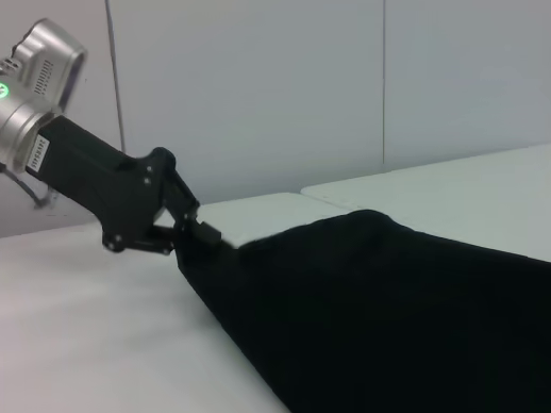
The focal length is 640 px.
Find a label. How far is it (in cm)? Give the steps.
Location: (40, 147)
Edge pixels: (32, 170), (44, 138)
Apparent size = √((44 - 32)² + (170 - 138)²) = 34 px
True size ≈ 2.5 cm
Depth = focal length · true size / apparent size = 640 · 2.5 / 34 = 47.1 cm
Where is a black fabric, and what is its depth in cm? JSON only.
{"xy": [400, 339], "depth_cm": 41.5}
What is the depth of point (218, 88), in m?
0.838
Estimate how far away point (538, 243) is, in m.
0.622
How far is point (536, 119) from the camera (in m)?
1.128
